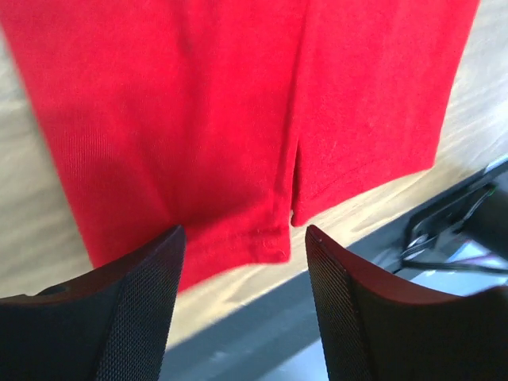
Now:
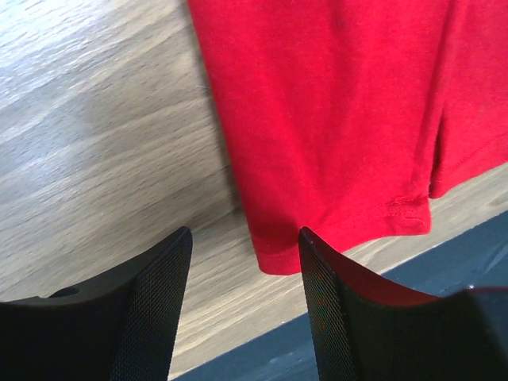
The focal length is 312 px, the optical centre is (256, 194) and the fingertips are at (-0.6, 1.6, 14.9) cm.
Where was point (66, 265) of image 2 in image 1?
out of view
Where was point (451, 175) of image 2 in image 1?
[310, 205]
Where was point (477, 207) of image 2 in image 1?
[340, 233]
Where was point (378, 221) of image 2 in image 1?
[241, 249]
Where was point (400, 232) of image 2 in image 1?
[262, 260]
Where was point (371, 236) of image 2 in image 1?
[234, 264]
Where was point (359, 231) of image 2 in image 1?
[222, 259]
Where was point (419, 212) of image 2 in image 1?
[280, 242]
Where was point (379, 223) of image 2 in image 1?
[243, 252]
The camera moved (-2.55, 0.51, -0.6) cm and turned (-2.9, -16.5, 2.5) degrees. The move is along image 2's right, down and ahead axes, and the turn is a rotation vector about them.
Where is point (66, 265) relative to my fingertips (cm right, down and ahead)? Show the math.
Same point in image 1: out of view, so can't triangulate
Depth: about 14.3 cm
Right of the camera = (x - centre x) * depth / focal length = (66 - 256) * 14.3 / 312 = -8.7 cm
Down from the camera = (y - centre y) * depth / focal length = (265 - 194) * 14.3 / 312 = 3.3 cm
From the fingertips = (right, down, depth) - fingertips = (-8.7, 3.3, 14.3) - (-0.6, 1.6, 14.9) = (-8.1, 1.7, -0.6) cm
Between the fingers? no
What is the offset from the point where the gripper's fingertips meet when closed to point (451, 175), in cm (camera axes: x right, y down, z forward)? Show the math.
Same point in image 1: (310, 205)
Lens distortion: small
Without the rotation = (310, 205) rotated by (2.9, 16.5, -2.5) degrees = (410, 185)
Shift in x = 410 - 451 = -41 px
Pixels from centre = 410 - 256 = 154 px
Depth = (focal length * move right - pixels from centre * move ahead) / shift = (312 * (-2.55) - 154 * (-0.6)) / (-41) = (-795.6 - (-92.4)) / (-41) = -703.2 / (-41) = 17.2 cm
Right of the camera: about 10.9 cm
Down from the camera: about -1.1 cm
From the fingertips = (right, down, depth) - fingertips = (10.9, -1.1, 17.2) - (-0.6, 1.6, 14.9) = (11.5, -2.7, 2.3) cm
Between the fingers? no
